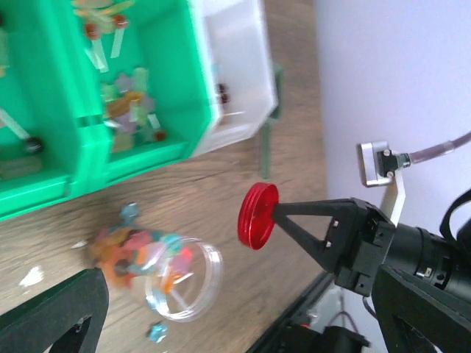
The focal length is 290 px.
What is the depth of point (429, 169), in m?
0.61
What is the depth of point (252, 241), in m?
0.26
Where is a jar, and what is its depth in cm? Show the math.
Pixel: (171, 271)
Edges: (138, 299), (174, 233)
Size in the image = √((174 − 138)² + (299 − 233)²) = 75 px
Real size ≈ 5.8 cm
Distance = focal length × real size ÷ size in the image = 290 × 5.8 ÷ 75 = 22.4 cm
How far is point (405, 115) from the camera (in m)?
0.61
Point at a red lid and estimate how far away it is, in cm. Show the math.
Pixel: (255, 223)
Edges: (251, 248), (263, 182)
Size in the image = √((263 − 251)² + (248 − 182)²) = 67 px
Real size ≈ 6.1 cm
Distance = focal length × real size ÷ size in the image = 290 × 6.1 ÷ 67 = 26.4 cm
